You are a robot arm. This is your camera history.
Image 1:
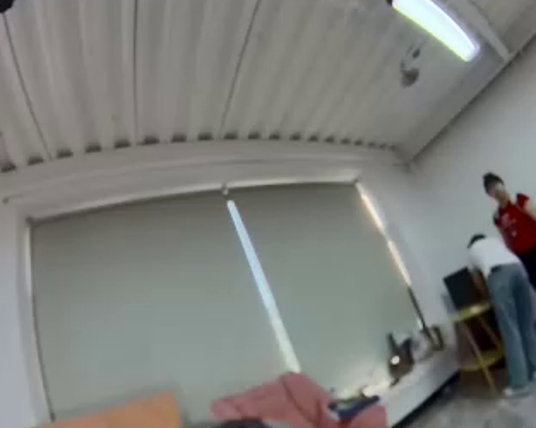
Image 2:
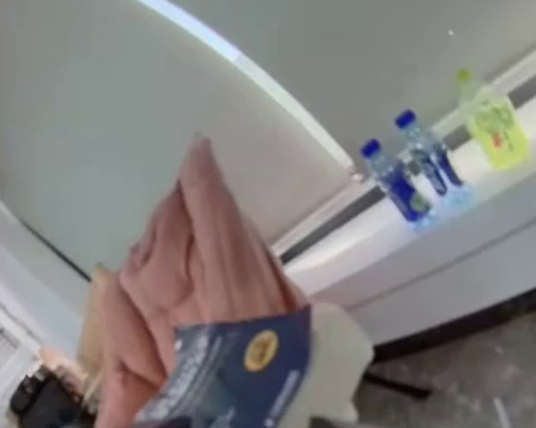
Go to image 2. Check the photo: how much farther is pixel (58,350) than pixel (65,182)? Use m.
1.07 m behind.
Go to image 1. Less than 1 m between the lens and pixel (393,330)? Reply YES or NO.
NO
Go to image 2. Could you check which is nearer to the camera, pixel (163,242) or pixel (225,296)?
Pixel (225,296).
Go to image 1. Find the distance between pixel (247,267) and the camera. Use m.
About 2.03 m from the camera.
